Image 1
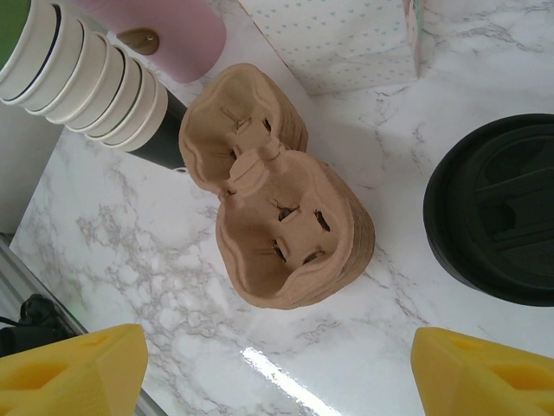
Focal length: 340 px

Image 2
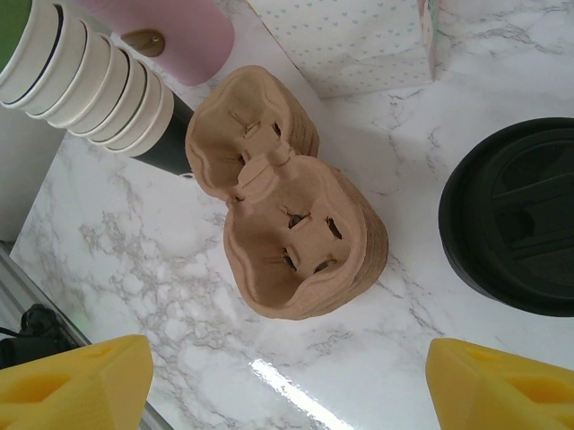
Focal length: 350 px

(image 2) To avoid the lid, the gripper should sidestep left.
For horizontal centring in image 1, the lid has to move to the left.
